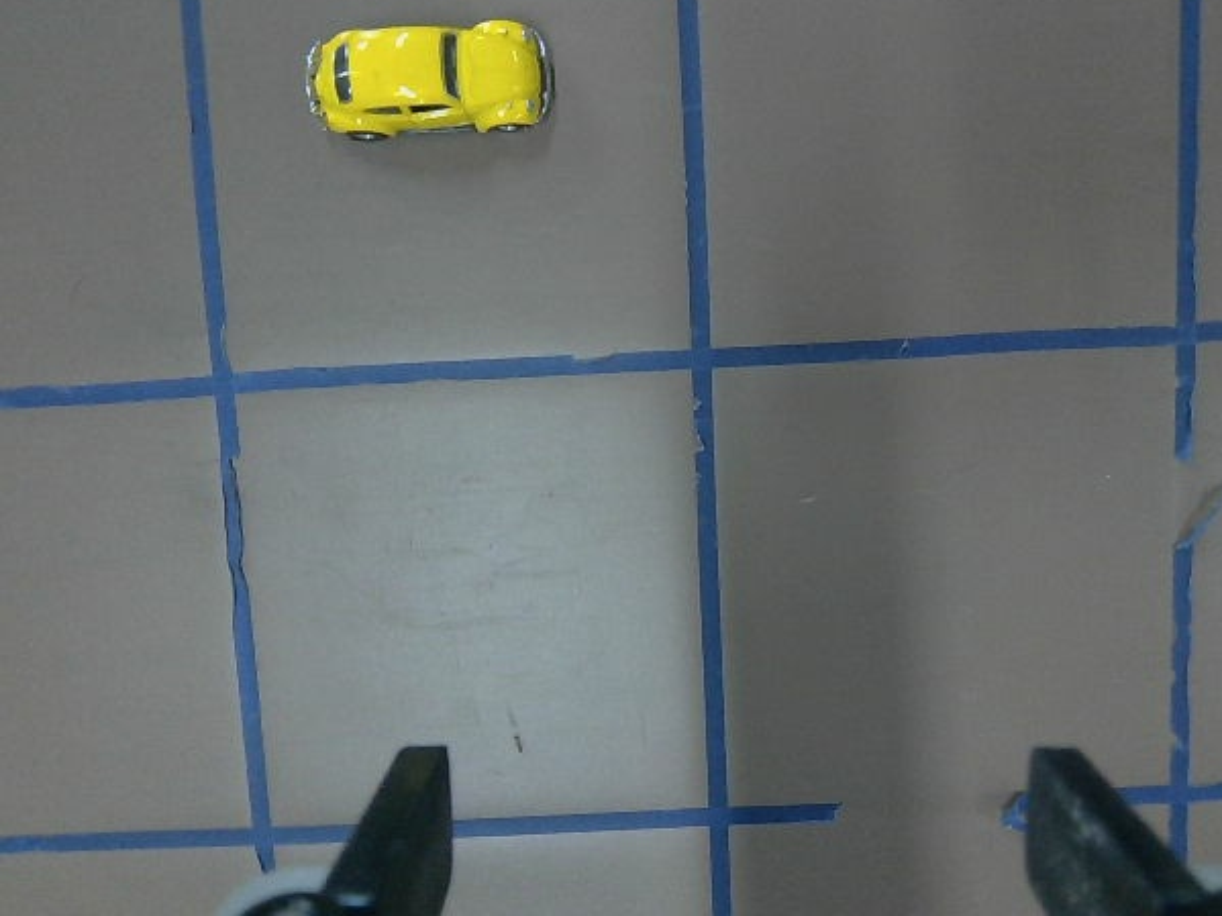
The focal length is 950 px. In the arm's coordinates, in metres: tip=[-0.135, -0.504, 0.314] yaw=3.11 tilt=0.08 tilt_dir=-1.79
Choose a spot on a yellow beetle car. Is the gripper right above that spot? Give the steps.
Yellow beetle car: pixel (378, 84)
Where the gripper would land: (679, 520)
Error right in the image: about -0.131 m
Error up in the image: about 0.206 m
Image right, in the arm's axes = (cos(yaw), sin(yaw)) = (cos(3.11), sin(3.11)) = (-1.000, 0.032)
Image up, in the arm's axes = (-sin(yaw), cos(yaw)) = (-0.032, -1.000)
Move = error right * image right + error up * image up = -0.131 * (-1.000, 0.032) + 0.206 * (-0.032, -1.000) = (0.124, -0.210) m
Goal = tip + move = (-0.135, -0.504) + (0.124, -0.210) = (-0.011, -0.714) m
Distance to move = sqrt(0.124^2 + (-0.210)^2) = 0.244 m
Lined up (within 0.02 m)? 0.244 >= 0.02, so no
